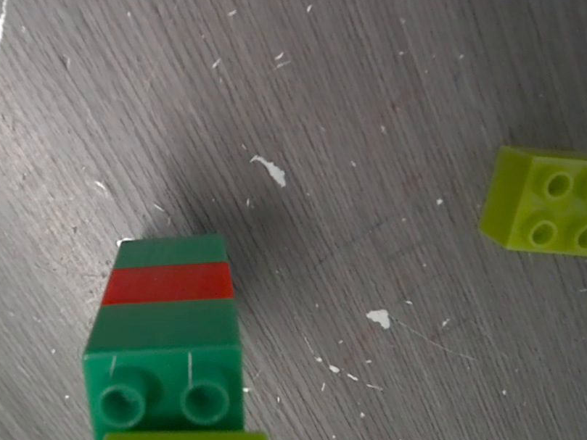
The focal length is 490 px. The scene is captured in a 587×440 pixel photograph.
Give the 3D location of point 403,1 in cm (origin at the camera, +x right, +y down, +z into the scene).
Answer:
(3.4, -6.8, 17.3)

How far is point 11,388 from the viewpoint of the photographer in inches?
7.46

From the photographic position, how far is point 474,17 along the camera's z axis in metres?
0.180

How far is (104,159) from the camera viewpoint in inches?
6.63

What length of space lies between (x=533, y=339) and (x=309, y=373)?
93 millimetres

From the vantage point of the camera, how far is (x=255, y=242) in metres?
0.189

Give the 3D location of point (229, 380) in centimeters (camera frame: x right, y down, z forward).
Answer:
(-1.3, 3.0, 9.6)

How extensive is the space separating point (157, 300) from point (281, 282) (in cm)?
9.1

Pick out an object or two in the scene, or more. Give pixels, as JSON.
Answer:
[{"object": "green-red-blue banded plastic brick carrot", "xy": [165, 332]}]

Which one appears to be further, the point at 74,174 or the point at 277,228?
the point at 277,228

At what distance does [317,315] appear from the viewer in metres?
0.204

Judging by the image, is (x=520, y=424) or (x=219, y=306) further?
(x=520, y=424)

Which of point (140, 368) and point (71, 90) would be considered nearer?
point (140, 368)

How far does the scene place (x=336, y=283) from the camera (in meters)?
0.201

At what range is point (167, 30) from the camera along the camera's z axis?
6.29 inches

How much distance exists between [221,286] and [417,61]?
0.109 meters

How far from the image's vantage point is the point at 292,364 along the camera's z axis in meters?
0.209

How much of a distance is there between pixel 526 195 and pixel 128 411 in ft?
0.487
